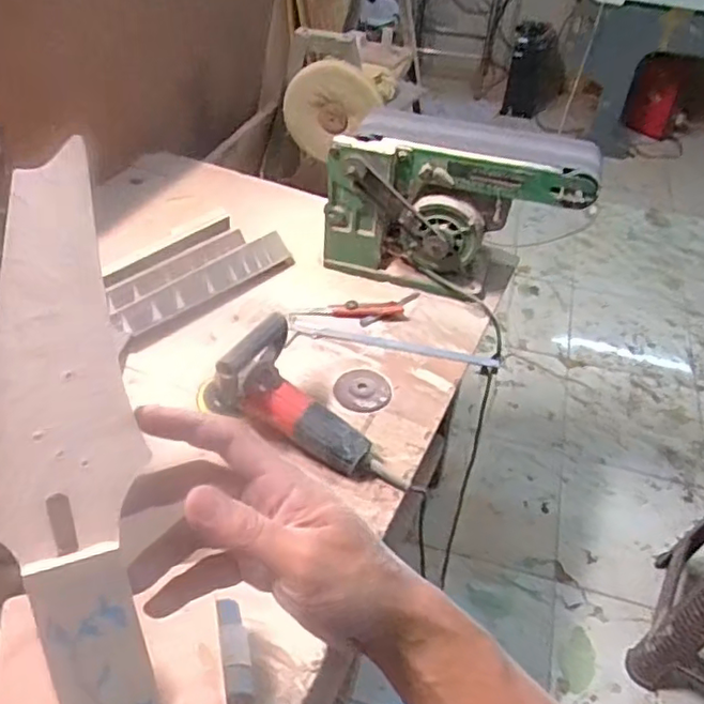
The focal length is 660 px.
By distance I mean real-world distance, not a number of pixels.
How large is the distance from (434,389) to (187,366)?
39.5 cm

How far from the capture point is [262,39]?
1979mm

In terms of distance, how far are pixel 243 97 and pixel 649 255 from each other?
1.52 m

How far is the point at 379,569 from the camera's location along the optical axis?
12.88 inches

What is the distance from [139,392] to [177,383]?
57 mm

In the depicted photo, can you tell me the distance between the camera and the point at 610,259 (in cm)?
239.7

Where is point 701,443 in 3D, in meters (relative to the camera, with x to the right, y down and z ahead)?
(0.993, 0.260, 1.881)

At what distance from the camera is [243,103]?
197.0 centimetres

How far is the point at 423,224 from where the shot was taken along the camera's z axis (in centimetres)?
113.2

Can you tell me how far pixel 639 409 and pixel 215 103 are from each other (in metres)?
1.50

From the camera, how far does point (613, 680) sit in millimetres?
1405

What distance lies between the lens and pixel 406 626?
33.5 cm

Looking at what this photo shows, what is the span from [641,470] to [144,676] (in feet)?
5.65

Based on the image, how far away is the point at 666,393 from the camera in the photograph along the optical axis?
2.02 m

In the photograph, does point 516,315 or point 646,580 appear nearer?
point 646,580

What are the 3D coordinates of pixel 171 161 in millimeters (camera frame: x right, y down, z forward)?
(-420, -445, 1540)

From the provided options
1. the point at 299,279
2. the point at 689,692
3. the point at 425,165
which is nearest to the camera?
the point at 425,165

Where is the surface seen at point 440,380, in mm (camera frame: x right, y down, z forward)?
(142, 45, 1061)

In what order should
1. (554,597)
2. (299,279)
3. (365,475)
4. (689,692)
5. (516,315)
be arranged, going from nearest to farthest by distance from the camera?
(365,475) < (299,279) < (689,692) < (554,597) < (516,315)

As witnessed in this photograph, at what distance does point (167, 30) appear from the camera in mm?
1559

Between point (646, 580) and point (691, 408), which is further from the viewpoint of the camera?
point (691, 408)

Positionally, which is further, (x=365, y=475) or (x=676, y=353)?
(x=676, y=353)

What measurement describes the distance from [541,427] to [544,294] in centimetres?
64.2
